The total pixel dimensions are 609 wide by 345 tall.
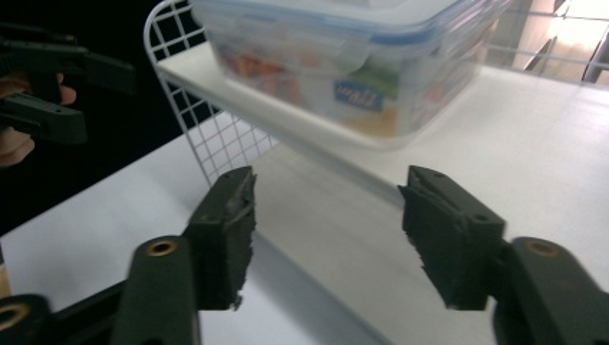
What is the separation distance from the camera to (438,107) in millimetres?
186

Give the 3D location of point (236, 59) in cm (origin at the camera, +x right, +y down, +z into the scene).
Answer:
(-5.0, -8.3, 23.0)

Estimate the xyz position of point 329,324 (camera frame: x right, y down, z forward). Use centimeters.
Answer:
(2.5, 14.9, 30.5)

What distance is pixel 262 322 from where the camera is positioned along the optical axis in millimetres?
315

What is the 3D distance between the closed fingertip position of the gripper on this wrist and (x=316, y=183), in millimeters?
314

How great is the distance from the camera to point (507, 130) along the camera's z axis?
0.178 meters

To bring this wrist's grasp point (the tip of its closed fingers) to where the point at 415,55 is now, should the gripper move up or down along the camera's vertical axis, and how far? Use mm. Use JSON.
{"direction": "up", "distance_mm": 57}

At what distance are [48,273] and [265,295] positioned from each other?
0.960 ft

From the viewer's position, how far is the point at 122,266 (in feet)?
1.276

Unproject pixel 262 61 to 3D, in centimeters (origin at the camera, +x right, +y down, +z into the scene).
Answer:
(-2.8, -7.3, 20.6)

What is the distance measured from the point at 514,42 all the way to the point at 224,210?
5.493ft

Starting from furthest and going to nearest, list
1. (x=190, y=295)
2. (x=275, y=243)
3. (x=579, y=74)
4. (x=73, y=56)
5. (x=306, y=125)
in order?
(x=579, y=74) > (x=275, y=243) > (x=73, y=56) > (x=306, y=125) > (x=190, y=295)

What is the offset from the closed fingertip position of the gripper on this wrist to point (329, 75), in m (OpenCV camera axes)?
(0.005, -0.059, 0.056)

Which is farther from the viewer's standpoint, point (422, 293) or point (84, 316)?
point (422, 293)

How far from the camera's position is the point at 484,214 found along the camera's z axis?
7.0 cm

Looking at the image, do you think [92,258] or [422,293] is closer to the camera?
[422,293]

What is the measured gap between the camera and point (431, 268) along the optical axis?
0.268 feet

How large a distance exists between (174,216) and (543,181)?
42.1cm

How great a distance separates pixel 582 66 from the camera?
1663 millimetres

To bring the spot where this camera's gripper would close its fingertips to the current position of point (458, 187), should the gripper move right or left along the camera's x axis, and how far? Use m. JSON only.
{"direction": "right", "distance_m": 0.034}

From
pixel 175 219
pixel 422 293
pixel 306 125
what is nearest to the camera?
pixel 306 125

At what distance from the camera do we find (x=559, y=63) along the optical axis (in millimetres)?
1717

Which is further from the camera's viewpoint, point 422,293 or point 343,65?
point 422,293

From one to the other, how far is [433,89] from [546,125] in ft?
0.240

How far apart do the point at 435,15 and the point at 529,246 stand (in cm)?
11.2

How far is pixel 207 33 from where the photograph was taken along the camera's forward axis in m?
0.240
